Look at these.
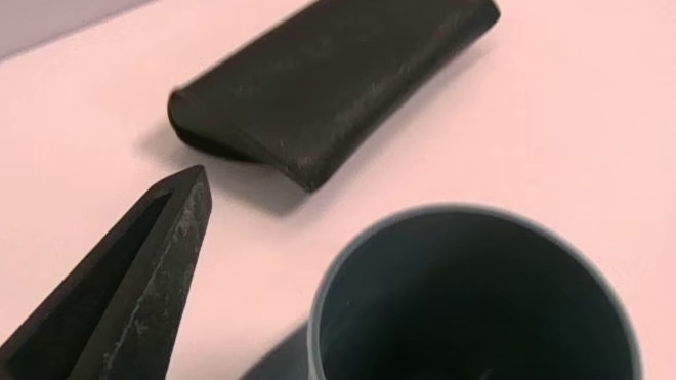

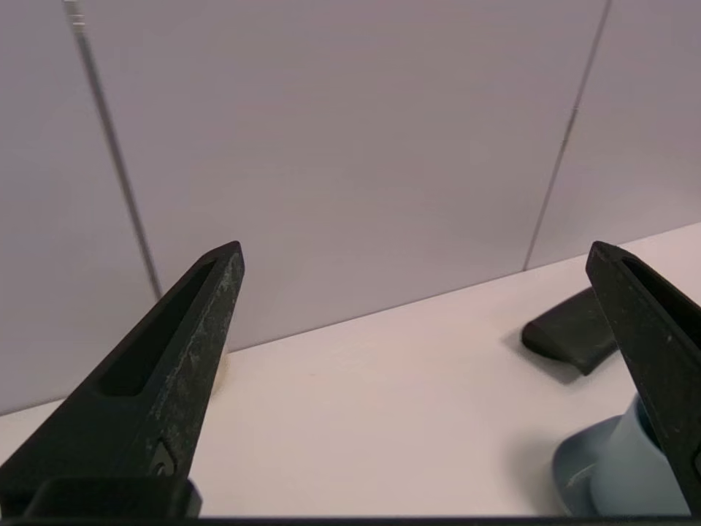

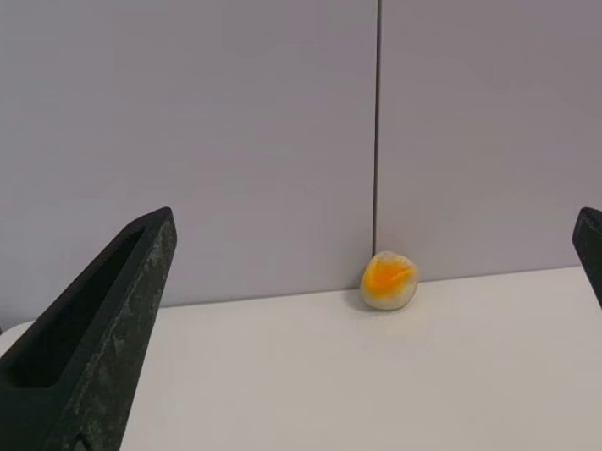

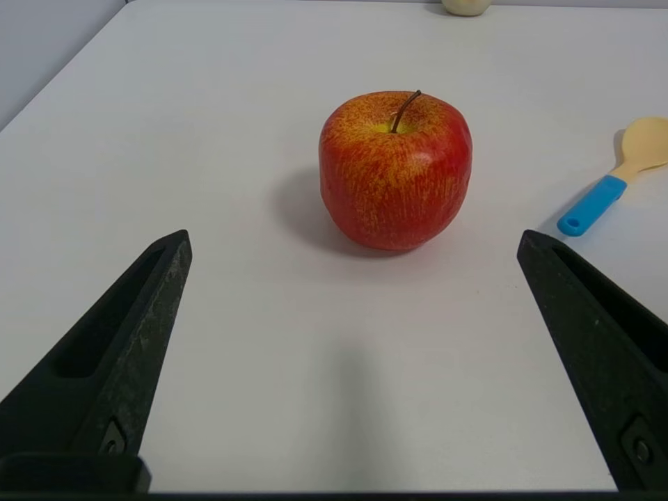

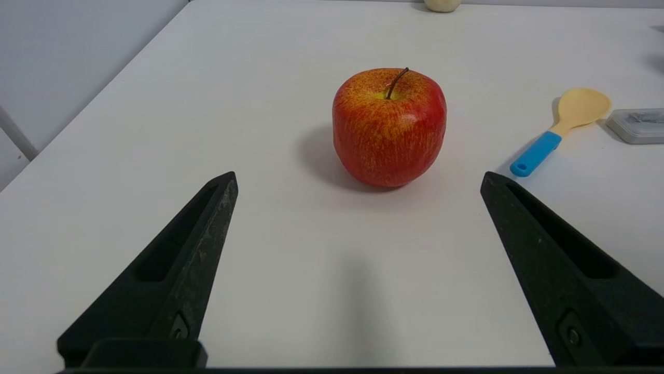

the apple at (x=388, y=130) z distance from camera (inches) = 8
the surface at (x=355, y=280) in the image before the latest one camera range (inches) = 9
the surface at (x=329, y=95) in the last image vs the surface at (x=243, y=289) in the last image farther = surface at (x=329, y=95) in the last image
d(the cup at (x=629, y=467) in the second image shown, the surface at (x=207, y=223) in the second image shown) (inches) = 14
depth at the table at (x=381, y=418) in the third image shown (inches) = 18
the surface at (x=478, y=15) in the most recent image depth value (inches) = 20
